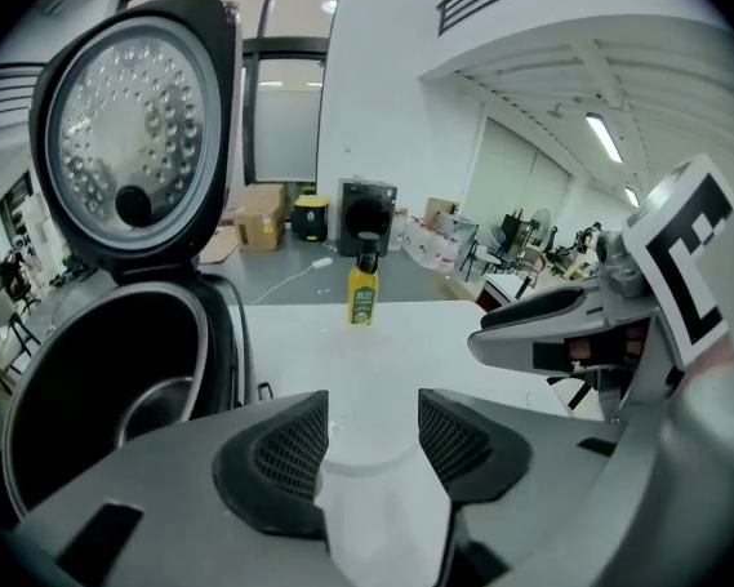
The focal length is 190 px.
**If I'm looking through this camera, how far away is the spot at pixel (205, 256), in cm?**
190.8 cm

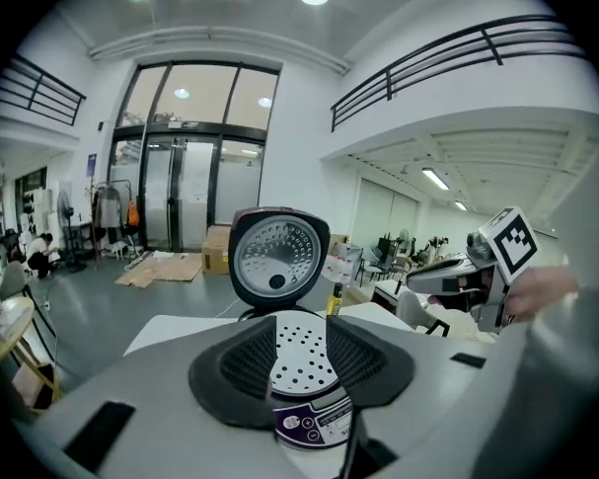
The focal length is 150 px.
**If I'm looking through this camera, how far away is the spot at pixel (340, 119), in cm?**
257.7 cm

